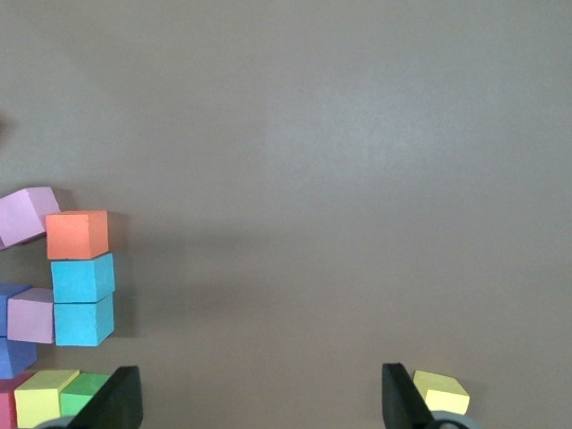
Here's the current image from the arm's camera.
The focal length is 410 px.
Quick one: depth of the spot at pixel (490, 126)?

59.1 centimeters

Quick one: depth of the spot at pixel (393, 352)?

62.6 centimeters

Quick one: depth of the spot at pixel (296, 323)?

62.5 centimeters

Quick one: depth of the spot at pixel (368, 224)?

60.8 centimeters

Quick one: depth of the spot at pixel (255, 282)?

62.0 centimeters

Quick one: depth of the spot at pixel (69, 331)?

57.0 centimeters

